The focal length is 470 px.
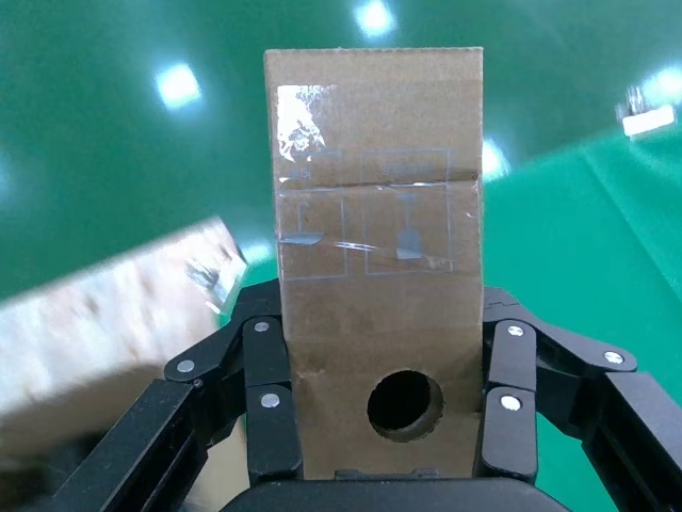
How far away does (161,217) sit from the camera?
625 millimetres

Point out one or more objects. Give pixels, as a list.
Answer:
- box (377, 245)

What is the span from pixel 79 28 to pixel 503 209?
692mm

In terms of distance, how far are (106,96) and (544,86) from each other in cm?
66.0

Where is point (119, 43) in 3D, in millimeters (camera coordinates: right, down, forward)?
(-338, -325, 700)

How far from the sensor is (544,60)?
0.733 m

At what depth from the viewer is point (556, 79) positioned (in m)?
0.722

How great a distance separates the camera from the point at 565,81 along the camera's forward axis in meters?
0.721

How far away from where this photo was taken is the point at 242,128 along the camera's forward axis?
0.663 meters

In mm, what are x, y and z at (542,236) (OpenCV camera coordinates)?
(267, -26, 618)

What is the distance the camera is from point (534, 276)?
60.2 cm

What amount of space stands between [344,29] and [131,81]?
33.2cm

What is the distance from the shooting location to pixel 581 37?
749 millimetres

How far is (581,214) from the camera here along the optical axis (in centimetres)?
62.7

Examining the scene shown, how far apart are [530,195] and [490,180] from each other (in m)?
0.056
